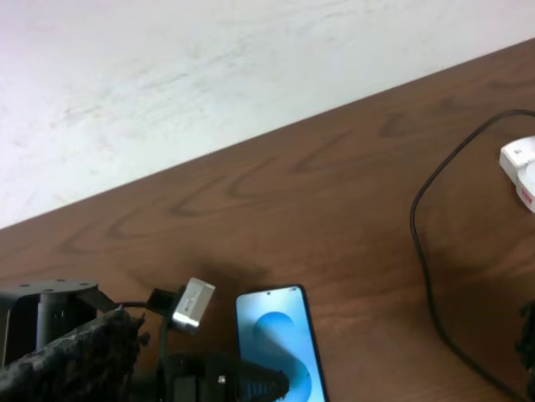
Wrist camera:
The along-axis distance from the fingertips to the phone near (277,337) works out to 24 centimetres.
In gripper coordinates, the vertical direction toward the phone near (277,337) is down.
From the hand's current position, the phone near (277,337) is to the left.
